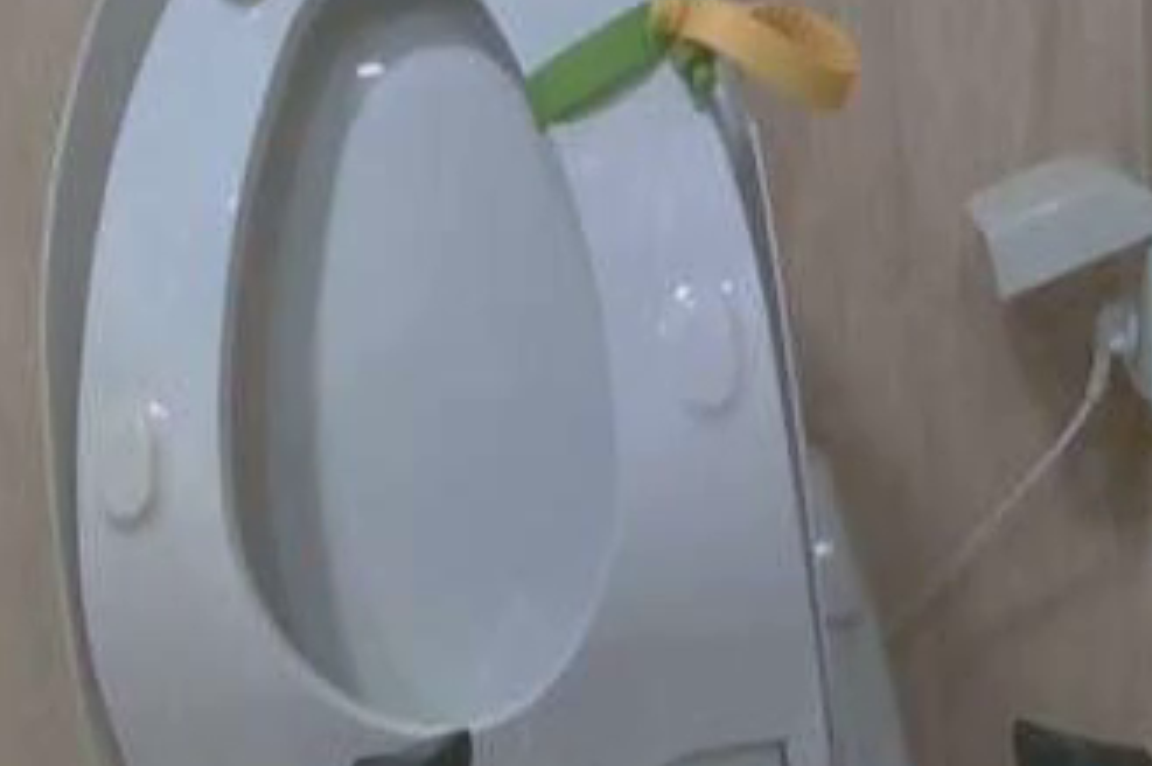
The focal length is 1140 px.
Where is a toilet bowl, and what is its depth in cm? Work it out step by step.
Location: (425, 431)
Edge pixels: (50, 409), (772, 255)
Size in the image = √((772 − 50)² + (409 − 255)²) = 738 px
True size ≈ 37.1 cm
Depth = focal length × true size ÷ size in the image = 1140 × 37.1 ÷ 738 = 57.3 cm
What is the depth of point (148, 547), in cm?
56.8
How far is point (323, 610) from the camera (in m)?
0.64
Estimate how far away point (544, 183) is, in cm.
60.8
